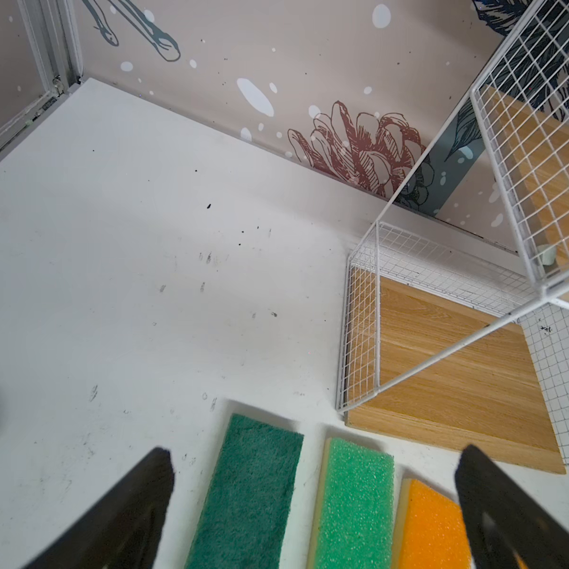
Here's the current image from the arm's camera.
- Split the photo with one vertical cut so the dark green sponge at (249, 494) and the light green sponge at (353, 508) land in different parts: is the light green sponge at (353, 508) in the left or right part?
= right
- Would nudging the light green sponge at (353, 508) rightward in the camera's view give it more room from the dark green sponge at (249, 494)?
= yes
- If the robot was trying to centre the orange sponge at (429, 530), did its aim overshoot to the right?
= no
- Which side should I shove the orange sponge at (429, 530) from, right or left, so it slides out of the frame across the closer side edge?
= left
